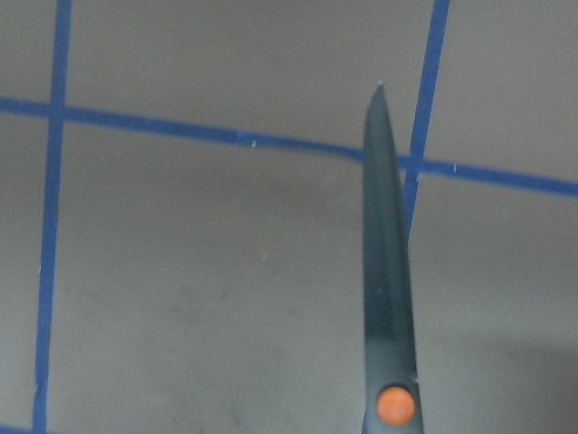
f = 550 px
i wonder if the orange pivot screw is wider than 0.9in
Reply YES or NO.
NO.
